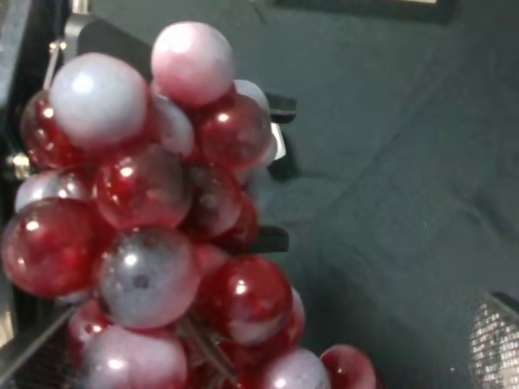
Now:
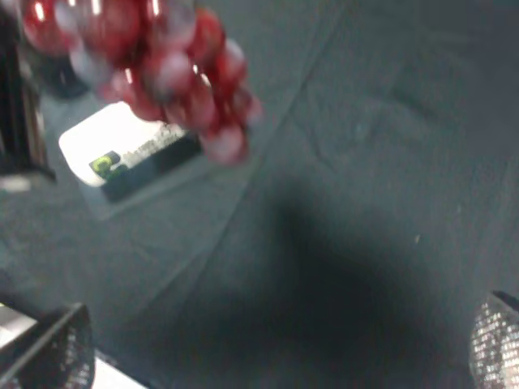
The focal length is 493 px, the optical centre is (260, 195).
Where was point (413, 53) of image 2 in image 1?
[501, 162]
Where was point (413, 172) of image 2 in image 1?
[461, 298]
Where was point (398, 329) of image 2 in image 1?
out of view
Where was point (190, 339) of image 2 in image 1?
out of view
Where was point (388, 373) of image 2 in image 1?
out of view
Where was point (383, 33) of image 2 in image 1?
[473, 128]
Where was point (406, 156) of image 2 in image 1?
[459, 278]
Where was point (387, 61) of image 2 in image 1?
[468, 162]
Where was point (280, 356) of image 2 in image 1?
out of view
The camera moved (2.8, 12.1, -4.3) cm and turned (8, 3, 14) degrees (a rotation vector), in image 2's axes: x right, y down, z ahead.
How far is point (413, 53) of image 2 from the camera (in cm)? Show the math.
Match in image 1: (501, 162)
Lens distortion: small
Without the rotation = (501, 162) rotated by (-8, -3, -14) degrees = (462, 178)
Parallax in y = 178 - 53 = 125 px
Pixels from centre = 178 - 195 = -17 px
Depth = (focal length * move down - pixels from centre * move ahead) / parallax = (493 * 12.1 - (-17) * (-4.3)) / 125 = (5965.3 - 73.1) / 125 = 5892.2 / 125 = 47.1 cm
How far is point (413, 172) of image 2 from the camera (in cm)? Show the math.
Match in image 1: (461, 298)
Lens distortion: small
Without the rotation = (461, 298) rotated by (-8, -3, -14) degrees = (465, 319)
Parallax in y = 319 - 172 = 147 px
Pixels from centre = 319 - 195 = 124 px
Depth = (focal length * move down - pixels from centre * move ahead) / parallax = (493 * 12.1 - 124 * (-4.3)) / 147 = (5965.3 - (-533.2)) / 147 = 6498.5 / 147 = 44.2 cm
